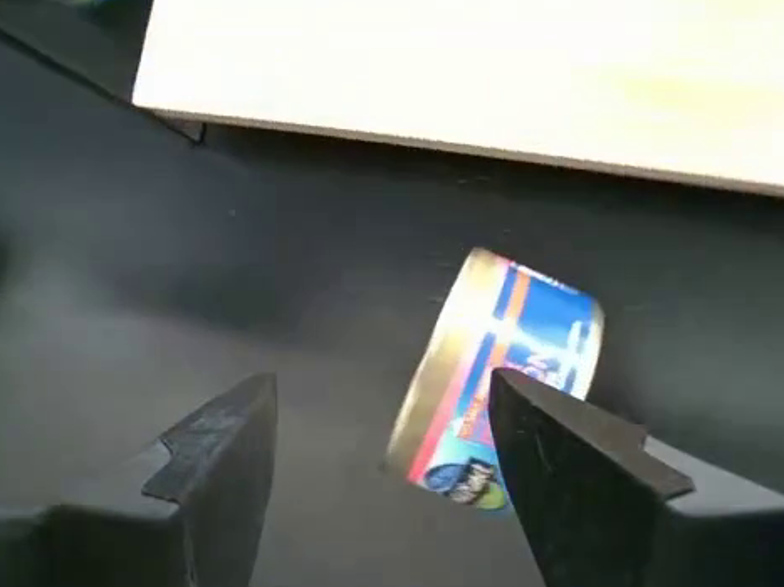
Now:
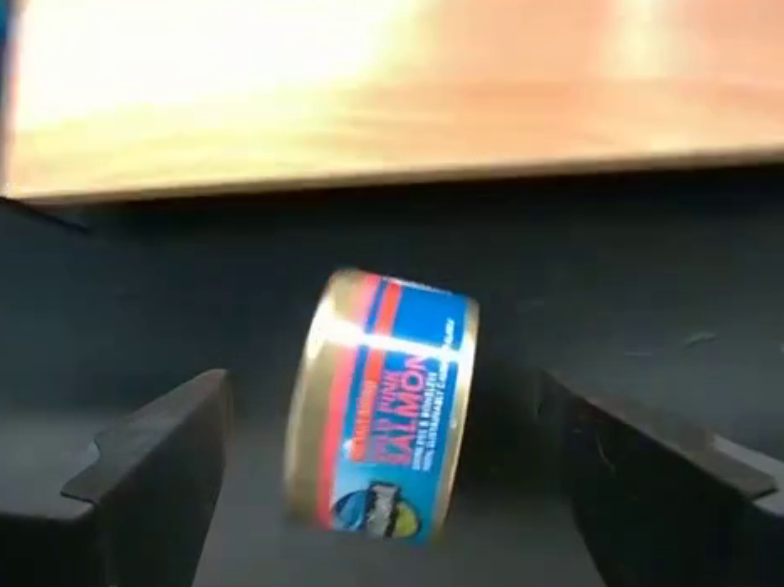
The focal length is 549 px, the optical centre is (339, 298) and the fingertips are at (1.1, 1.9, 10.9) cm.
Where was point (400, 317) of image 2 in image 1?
[527, 311]
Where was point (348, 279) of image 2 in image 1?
[481, 261]
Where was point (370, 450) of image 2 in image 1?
[477, 431]
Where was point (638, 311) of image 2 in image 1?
[753, 337]
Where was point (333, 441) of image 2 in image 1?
[444, 416]
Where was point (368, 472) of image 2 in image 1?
[470, 449]
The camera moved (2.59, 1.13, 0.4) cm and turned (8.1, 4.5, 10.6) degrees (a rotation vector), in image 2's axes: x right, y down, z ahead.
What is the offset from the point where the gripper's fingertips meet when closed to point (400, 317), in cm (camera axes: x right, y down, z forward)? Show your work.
Same point in image 1: (527, 311)
Lens distortion: small
Without the rotation = (527, 311) rotated by (-8.1, -4.5, -10.6) degrees = (488, 357)
Shift in x = 488 - 400 = 88 px
Pixels from centre = 488 - 339 = 149 px
Depth = (focal length * move right - pixels from centre * move ahead) / shift = (549 * 2.59 - 149 * 0.4) / 88 = (1421.91 - 59.6) / 88 = 1362.31 / 88 = 15.5 cm
Right of the camera = (x - centre x) * depth / focal length = (400 - 339) * 15.5 / 549 = 1.7 cm
Down from the camera = (y - centre y) * depth / focal length = (317 - 298) * 15.5 / 549 = 0.5 cm
From the fingertips = (right, down, depth) - fingertips = (1.7, 0.5, 15.5) - (1.1, 1.9, 10.9) = (0.6, -1.4, 4.6) cm
Would closing now pinch that exact spot? no
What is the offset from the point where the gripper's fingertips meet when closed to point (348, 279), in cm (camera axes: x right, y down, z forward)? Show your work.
Same point in image 1: (481, 261)
Lens distortion: small
Without the rotation = (481, 261) rotated by (-8.1, -4.5, -10.6) degrees = (434, 317)
Shift in x = 434 - 348 = 86 px
Pixels from centre = 434 - 339 = 95 px
Depth = (focal length * move right - pixels from centre * move ahead) / shift = (549 * 2.59 - 95 * 0.4) / 86 = (1421.91 - 38) / 86 = 1383.91 / 86 = 16.1 cm
Right of the camera = (x - centre x) * depth / focal length = (348 - 339) * 16.1 / 549 = 0.3 cm
Down from the camera = (y - centre y) * depth / focal length = (279 - 298) * 16.1 / 549 = -0.6 cm
From the fingertips = (right, down, depth) - fingertips = (0.3, -0.6, 16.1) - (1.1, 1.9, 10.9) = (-0.8, -2.5, 5.2) cm
Would closing now pinch that exact spot? no
